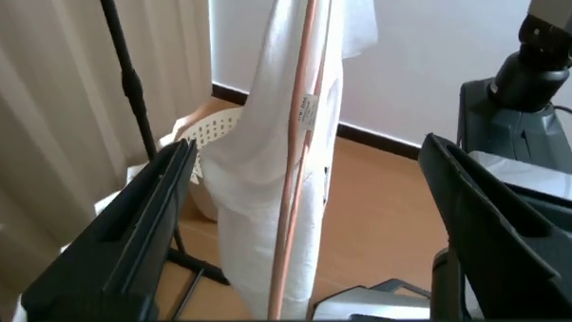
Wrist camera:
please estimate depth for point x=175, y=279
Around 1.100 m.

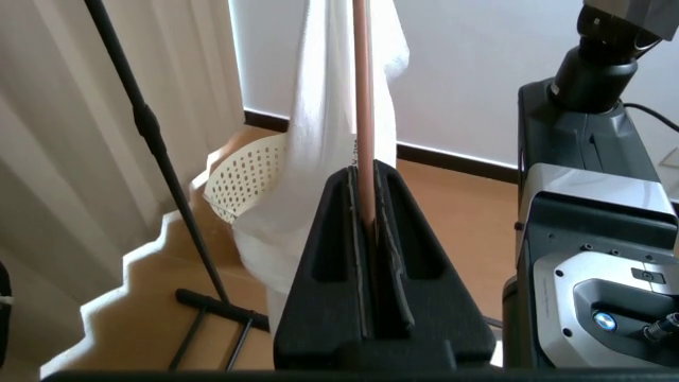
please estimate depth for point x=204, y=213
Around 1.395 m.

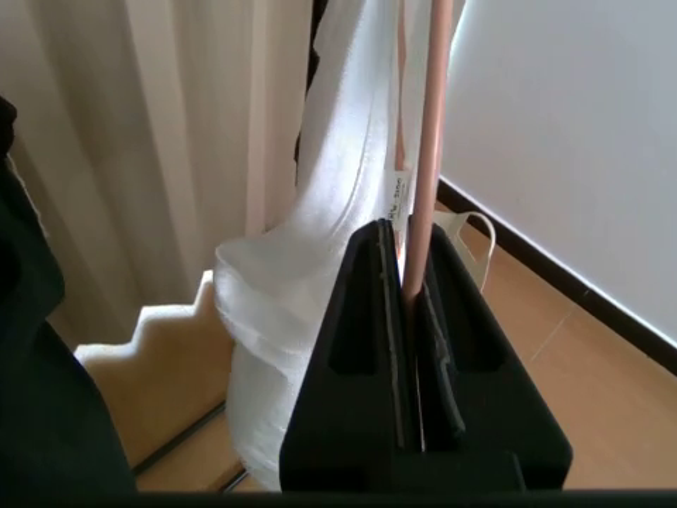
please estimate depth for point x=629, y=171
Around 1.089 m.

